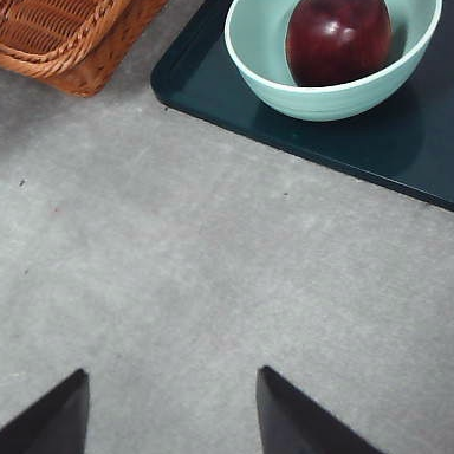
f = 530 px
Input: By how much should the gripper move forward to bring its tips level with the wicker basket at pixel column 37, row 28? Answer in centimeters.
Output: Looks like 39.9 cm.
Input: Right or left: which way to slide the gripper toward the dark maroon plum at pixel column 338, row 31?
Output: Right!
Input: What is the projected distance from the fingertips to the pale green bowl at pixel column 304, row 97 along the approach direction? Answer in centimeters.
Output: Estimated 20.5 cm.
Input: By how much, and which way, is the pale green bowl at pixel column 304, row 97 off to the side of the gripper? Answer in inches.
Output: 2.9 in to the right, more or less.
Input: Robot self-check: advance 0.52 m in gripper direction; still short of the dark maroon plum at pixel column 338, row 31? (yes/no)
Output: No
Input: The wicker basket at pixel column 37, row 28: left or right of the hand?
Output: Left, I think.
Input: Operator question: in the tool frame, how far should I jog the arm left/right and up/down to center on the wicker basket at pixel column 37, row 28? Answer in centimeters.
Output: Move 11.5 cm to the left and 8.9 cm up.
